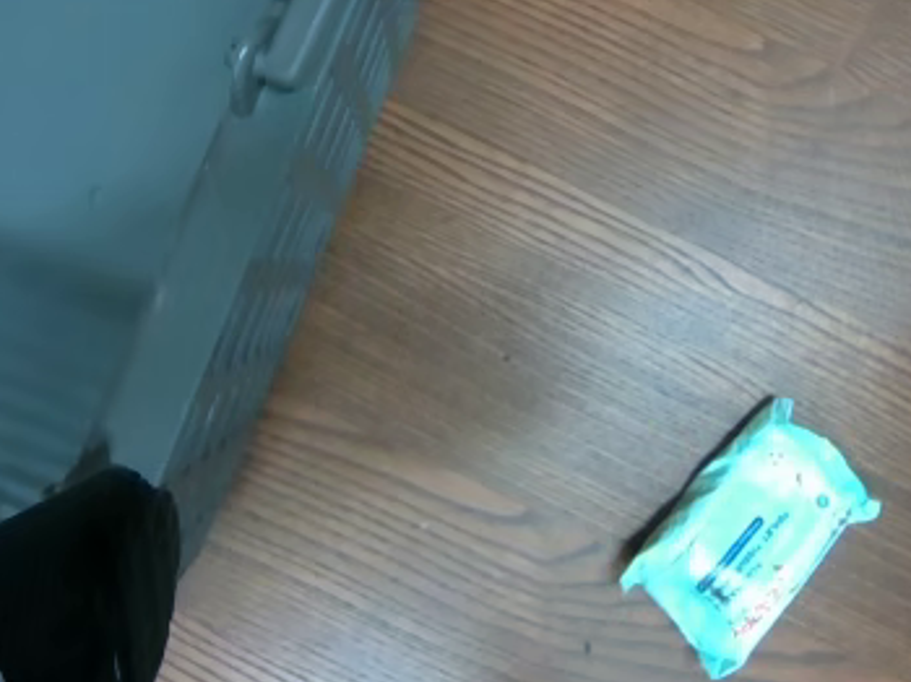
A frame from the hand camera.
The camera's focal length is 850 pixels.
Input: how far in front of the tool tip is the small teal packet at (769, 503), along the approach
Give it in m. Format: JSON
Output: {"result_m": 0.249}
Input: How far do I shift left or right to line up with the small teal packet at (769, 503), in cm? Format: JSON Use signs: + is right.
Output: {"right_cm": 10.1}
